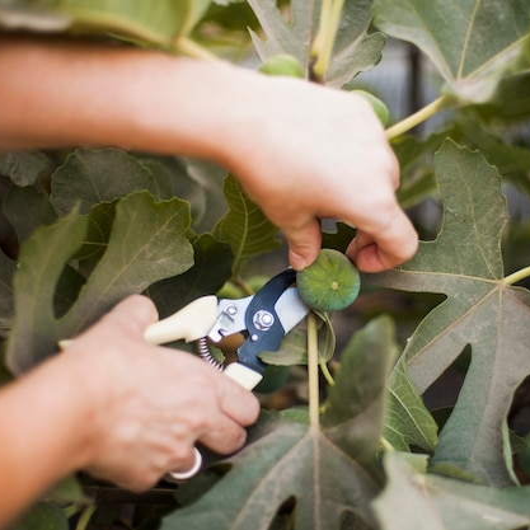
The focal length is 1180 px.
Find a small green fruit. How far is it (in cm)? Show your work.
Location: (329, 281)
Endpoints: (304, 300), (352, 265)
Span in pixels = sqrt((352 - 304)^2 + (300 - 265)^2) = 59 px
True span ≈ 4.2 cm
Distance from the camera = focal length * true span / span in pixels = 1180 * 4.2 / 59 = 84.0 cm
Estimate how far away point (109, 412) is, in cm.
70.1
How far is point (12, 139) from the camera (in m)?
0.702
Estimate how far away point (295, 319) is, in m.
0.854
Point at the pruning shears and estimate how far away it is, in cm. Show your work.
Location: (235, 319)
Endpoints: (172, 474), (296, 289)
Span in pixels = sqrt((296 - 172)^2 + (474 - 289)^2) = 223 px
True span ≈ 16.0 cm
Distance from the camera = focal length * true span / span in pixels = 1180 * 16.0 / 223 = 84.7 cm
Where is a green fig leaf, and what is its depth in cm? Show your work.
Location: (482, 324)
Endpoints: (444, 144), (512, 482)
Span in pixels = sqrt((512 - 444)^2 + (482 - 144)^2) = 345 px
True span ≈ 26.8 cm
Distance from the camera = focal length * true span / span in pixels = 1180 * 26.8 / 345 = 91.7 cm
